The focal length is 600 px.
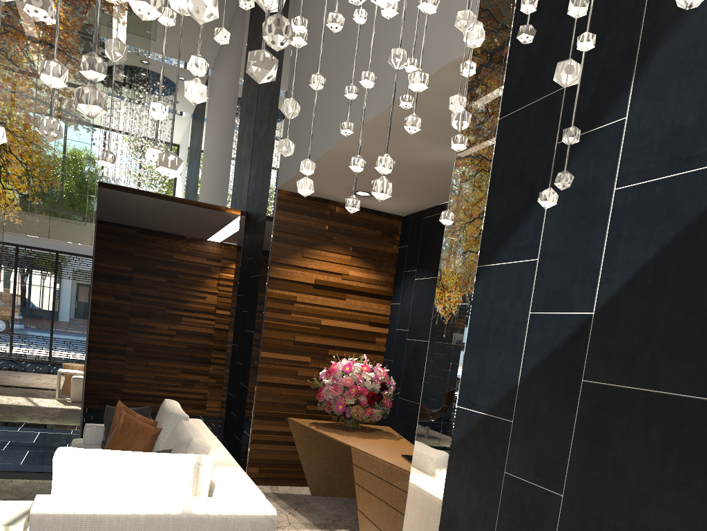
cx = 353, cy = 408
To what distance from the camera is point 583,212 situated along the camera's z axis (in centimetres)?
183

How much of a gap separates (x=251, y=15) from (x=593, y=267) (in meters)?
6.27

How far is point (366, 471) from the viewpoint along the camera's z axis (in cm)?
424

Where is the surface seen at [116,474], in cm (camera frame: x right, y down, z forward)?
(-107, 30, 270)

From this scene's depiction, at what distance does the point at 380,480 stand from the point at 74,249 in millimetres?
4251

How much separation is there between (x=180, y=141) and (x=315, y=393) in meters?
3.10

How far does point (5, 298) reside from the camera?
596 cm

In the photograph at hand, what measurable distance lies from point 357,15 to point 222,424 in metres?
5.95

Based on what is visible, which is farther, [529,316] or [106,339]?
[106,339]

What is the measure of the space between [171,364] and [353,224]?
15.8ft

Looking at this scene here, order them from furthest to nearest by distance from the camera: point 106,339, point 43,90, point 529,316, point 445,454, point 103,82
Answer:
1. point 106,339
2. point 103,82
3. point 43,90
4. point 445,454
5. point 529,316

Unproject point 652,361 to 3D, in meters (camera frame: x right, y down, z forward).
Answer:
(0.78, -0.12, 1.56)

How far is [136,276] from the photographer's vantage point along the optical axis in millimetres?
9062

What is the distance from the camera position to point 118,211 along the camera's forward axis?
25.5 feet

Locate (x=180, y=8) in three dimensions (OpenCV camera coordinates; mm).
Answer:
(-238, -549, 819)

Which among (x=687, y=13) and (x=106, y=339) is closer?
(x=687, y=13)

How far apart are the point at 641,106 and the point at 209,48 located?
5995 millimetres

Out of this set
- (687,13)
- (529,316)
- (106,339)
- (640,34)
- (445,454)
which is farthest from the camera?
(106,339)

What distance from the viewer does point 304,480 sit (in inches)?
235

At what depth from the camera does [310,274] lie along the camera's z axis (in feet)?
18.7

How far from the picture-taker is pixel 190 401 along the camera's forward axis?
9643 mm

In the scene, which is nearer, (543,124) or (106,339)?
(543,124)

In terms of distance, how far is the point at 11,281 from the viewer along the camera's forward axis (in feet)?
19.5
